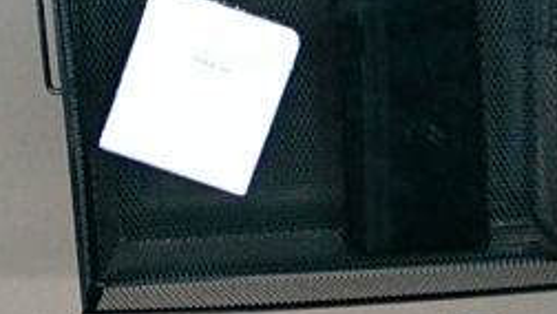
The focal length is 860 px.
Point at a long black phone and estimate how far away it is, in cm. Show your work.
Pixel: (412, 89)
Endpoints: (342, 98), (481, 91)
Size in the image = √((481 - 342)² + (98 - 91)²) = 139 px
True size ≈ 6.6 cm
Distance from the camera = focal length × true size / size in the image = 860 × 6.6 / 139 = 40.8 cm
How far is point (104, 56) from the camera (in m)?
0.424
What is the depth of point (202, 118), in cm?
40.4
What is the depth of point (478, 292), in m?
0.415
